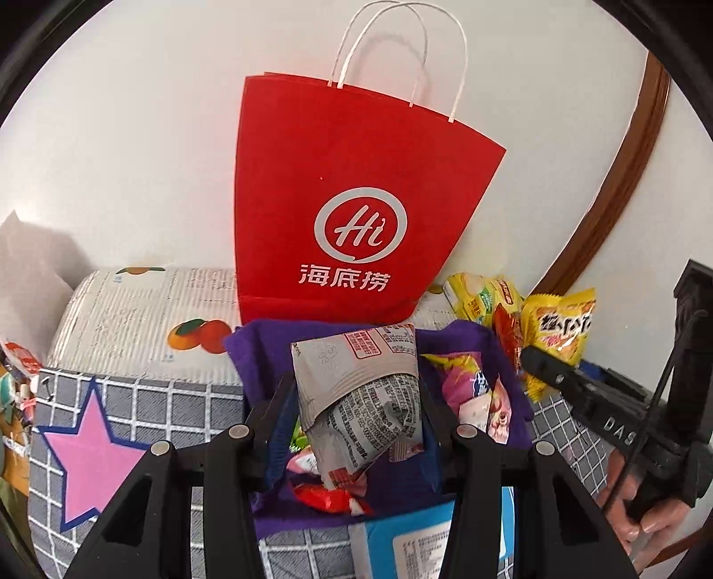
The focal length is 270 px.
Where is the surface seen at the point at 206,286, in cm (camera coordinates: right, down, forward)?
(-20.2, -3.2, 34.1)

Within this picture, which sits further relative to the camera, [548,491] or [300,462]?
[300,462]

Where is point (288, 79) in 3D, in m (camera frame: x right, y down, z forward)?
(-0.042, -0.153, 0.130)

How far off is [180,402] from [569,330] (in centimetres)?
34.3

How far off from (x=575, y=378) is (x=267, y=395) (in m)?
0.258

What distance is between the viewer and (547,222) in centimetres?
44.2

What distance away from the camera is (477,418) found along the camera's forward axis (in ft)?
0.845

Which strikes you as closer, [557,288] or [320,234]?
[320,234]

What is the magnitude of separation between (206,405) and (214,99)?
32.4cm

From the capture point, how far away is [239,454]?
0.217 feet

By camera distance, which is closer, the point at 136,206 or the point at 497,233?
the point at 136,206

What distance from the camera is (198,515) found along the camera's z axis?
0.163m

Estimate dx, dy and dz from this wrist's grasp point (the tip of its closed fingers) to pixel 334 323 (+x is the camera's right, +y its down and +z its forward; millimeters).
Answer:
(-21, -18, 204)

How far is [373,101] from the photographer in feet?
0.495

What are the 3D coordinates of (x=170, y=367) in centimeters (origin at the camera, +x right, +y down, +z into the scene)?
(-20.2, 6.5, 25.1)

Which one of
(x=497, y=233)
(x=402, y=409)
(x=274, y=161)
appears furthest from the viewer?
(x=497, y=233)

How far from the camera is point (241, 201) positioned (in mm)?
196

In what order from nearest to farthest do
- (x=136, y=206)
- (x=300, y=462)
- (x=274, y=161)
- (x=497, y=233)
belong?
(x=274, y=161) < (x=300, y=462) < (x=136, y=206) < (x=497, y=233)

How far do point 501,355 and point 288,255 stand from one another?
31.2 cm

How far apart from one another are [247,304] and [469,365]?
0.863 ft

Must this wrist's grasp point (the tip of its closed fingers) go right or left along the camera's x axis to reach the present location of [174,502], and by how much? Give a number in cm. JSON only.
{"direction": "left", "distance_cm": 4.7}

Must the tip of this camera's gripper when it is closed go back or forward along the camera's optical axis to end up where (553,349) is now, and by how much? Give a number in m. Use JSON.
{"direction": "forward", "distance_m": 0.020}

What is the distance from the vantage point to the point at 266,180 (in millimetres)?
186

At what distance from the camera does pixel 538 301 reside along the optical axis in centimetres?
17.6

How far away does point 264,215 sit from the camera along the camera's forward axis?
8.35 inches

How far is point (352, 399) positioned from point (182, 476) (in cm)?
6.6

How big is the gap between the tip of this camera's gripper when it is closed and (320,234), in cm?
15.0
